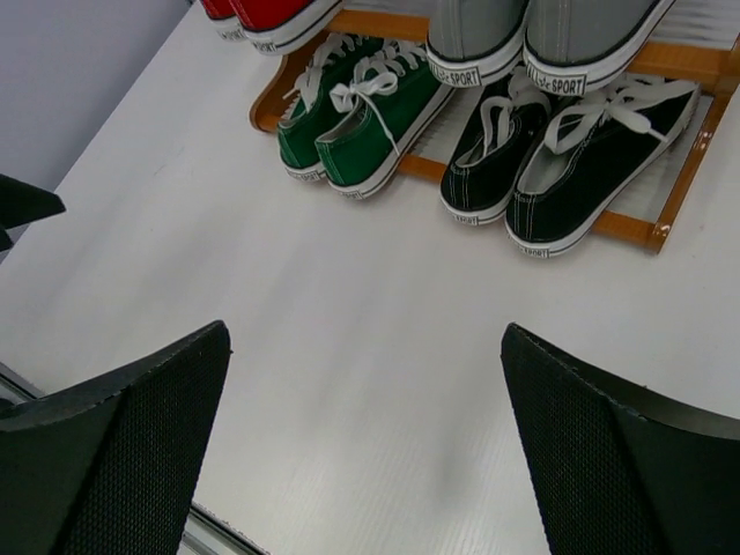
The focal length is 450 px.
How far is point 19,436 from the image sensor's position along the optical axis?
6.1 centimetres

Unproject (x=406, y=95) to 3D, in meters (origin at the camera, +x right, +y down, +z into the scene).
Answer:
(0.035, -0.183, 0.455)

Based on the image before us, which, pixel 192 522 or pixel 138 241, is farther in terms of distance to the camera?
pixel 138 241

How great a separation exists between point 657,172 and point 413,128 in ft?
0.764

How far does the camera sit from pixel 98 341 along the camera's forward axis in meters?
0.548

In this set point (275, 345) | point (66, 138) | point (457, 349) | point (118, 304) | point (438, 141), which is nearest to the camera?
point (457, 349)

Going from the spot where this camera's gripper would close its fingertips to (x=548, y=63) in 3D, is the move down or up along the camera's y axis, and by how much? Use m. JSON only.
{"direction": "up", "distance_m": 0.148}

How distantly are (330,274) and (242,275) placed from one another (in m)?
0.110

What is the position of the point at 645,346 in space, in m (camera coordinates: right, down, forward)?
(0.215, 0.054, 0.352)

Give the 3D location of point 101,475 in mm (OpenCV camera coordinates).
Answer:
(-48, 35, 80)

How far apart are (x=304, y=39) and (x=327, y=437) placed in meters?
0.351

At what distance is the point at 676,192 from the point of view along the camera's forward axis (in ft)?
1.169

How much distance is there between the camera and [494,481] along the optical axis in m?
0.347

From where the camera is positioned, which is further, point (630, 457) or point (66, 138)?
point (66, 138)

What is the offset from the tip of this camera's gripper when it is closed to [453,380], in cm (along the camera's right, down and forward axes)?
(7.3, 7.1, 24.0)

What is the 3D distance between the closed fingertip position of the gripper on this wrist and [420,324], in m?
0.277

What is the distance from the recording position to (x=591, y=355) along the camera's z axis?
0.362 m

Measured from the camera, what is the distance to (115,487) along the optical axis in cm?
8.4

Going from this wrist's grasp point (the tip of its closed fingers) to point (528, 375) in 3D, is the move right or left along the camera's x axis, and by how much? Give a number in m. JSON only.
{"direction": "right", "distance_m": 0.046}

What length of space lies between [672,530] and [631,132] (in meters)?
0.370

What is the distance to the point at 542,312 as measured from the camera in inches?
15.31

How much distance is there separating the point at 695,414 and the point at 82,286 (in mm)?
686

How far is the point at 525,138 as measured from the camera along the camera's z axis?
381mm

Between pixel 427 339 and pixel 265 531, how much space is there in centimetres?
21.8

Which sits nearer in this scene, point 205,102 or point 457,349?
point 457,349

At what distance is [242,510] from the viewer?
0.403 m

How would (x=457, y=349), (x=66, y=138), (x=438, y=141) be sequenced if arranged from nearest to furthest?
1. (x=457, y=349)
2. (x=438, y=141)
3. (x=66, y=138)
